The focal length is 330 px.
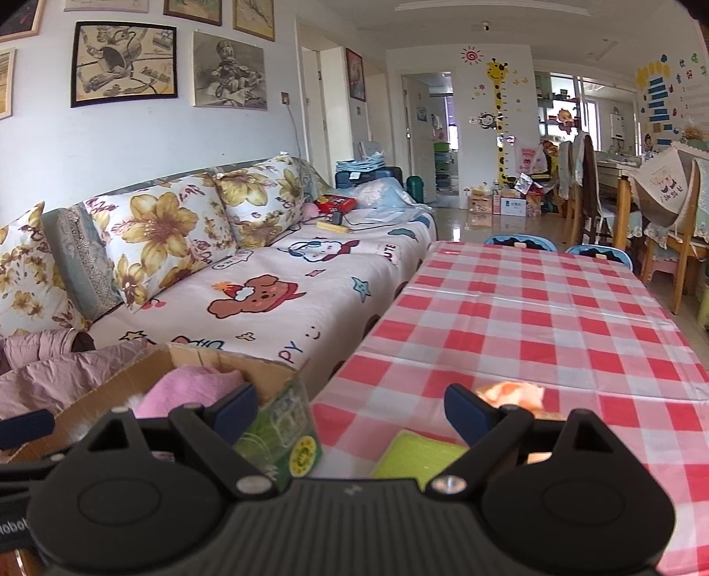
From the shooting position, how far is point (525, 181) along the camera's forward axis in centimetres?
316.2

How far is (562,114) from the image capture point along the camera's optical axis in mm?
3115

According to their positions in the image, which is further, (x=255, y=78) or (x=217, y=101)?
(x=255, y=78)

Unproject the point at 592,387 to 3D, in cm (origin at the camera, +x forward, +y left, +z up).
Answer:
(31.5, -28.7, -9.1)

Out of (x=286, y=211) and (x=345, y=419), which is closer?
(x=345, y=419)

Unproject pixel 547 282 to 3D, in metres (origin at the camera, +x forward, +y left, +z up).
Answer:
(0.604, -0.404, 0.062)

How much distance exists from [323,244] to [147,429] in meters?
1.223

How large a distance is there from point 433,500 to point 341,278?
2.828 feet

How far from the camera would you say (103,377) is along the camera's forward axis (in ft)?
1.329

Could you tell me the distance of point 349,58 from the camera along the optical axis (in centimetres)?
241.0

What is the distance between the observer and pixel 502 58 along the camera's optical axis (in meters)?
2.681

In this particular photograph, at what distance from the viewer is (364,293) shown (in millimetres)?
901

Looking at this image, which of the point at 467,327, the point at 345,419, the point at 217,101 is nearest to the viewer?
the point at 345,419

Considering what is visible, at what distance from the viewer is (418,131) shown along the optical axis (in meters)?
3.860

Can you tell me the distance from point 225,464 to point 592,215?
7.264 ft

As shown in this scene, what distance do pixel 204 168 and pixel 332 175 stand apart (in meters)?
1.665

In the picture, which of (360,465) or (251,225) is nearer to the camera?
(360,465)

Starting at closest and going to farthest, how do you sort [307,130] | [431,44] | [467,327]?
[467,327], [307,130], [431,44]

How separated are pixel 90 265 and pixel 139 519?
1071mm

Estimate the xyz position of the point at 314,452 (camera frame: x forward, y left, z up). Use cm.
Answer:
(26.5, 3.3, -11.9)

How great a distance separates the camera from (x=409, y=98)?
3.534 metres

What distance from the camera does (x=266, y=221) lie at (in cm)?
126.8

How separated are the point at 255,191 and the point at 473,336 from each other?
3.539 feet
